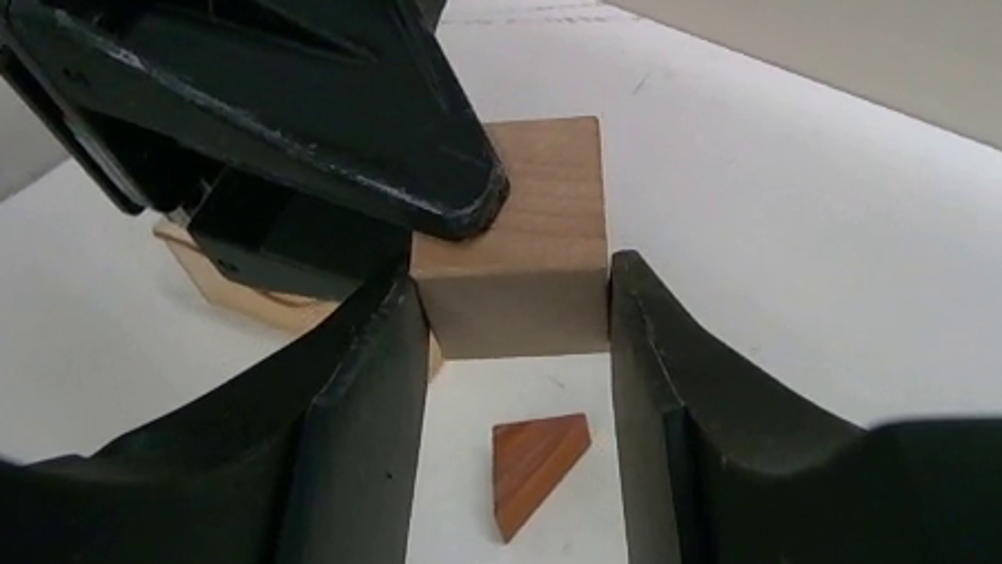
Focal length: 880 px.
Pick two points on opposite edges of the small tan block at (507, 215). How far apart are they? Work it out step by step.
Actual size ≈ 3.9 cm
Edge pixels: (503, 124), (514, 355)
Apparent size = √((514 - 503)² + (355 - 124)²) = 231 px
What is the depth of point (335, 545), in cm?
8.1
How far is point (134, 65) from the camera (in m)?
0.137
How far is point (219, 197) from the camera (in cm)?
18.5
